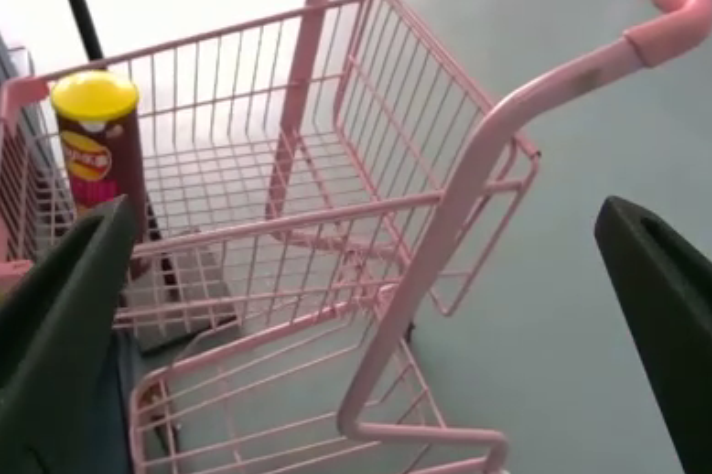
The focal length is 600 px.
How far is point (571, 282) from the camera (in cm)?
142.1
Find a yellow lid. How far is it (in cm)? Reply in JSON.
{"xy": [92, 94], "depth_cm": 49.6}
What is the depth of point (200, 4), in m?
2.426
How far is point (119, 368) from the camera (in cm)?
109.2
